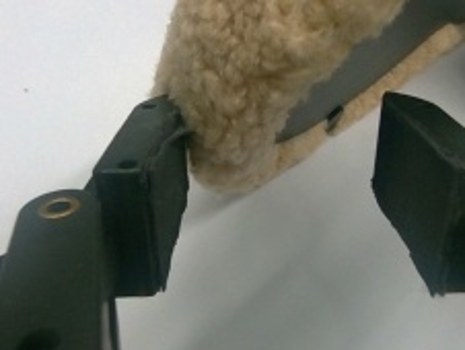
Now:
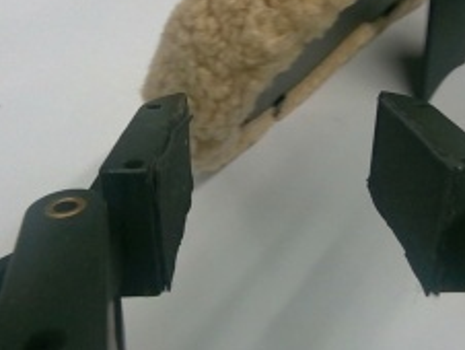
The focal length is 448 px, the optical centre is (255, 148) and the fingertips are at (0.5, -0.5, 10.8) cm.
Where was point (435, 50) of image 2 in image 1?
out of view
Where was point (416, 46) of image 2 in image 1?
out of view
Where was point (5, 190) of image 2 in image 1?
[22, 187]
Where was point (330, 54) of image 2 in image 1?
[403, 60]
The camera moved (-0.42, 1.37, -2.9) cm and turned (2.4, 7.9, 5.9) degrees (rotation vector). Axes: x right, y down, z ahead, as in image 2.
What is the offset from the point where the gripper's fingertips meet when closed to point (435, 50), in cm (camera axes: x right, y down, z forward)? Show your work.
Match in image 1: out of view, so can't triangulate
Estimated depth ≈ 21.7 cm
Right of the camera = (x - centre x) × depth / focal length = (435 - 255) × 21.7 / 448 = 8.7 cm
Down from the camera = (y - centre y) × depth / focal length = (50 - 148) × 21.7 / 448 = -4.7 cm
Offset = (right, down, depth) - fingertips = (8.7, -4.7, 21.7) - (0.5, -0.5, 10.8) = (8.2, -4.2, 10.9) cm
Between the fingers? no
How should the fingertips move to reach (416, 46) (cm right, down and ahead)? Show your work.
Match in image 1: out of view, so can't triangulate
Estimated depth ≈ 25.2 cm
Right of the camera = (x - centre x) × depth / focal length = (416 - 255) × 25.2 / 448 = 9.1 cm
Down from the camera = (y - centre y) × depth / focal length = (46 - 148) × 25.2 / 448 = -5.7 cm
Offset = (right, down, depth) - fingertips = (9.1, -5.7, 25.2) - (0.5, -0.5, 10.8) = (8.6, -5.2, 14.4) cm
Between the fingers? no
